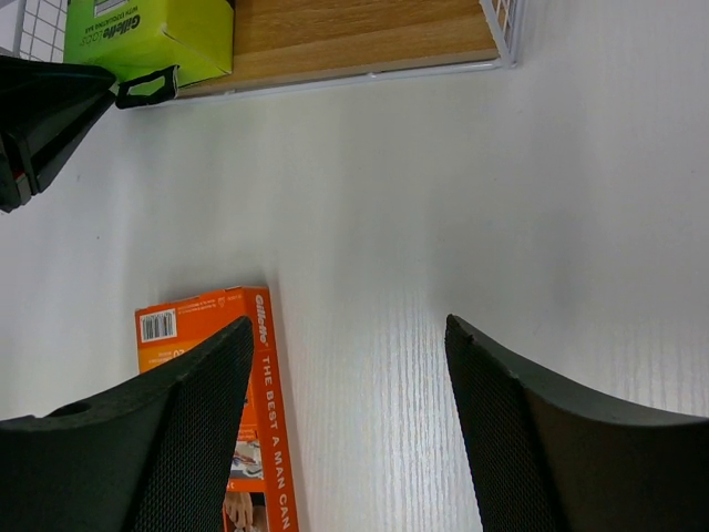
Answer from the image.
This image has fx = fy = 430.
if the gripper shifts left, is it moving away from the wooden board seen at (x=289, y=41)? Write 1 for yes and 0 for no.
0
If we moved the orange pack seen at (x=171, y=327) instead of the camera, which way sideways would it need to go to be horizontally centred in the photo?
right
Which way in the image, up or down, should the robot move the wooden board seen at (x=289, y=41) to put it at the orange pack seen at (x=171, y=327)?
down
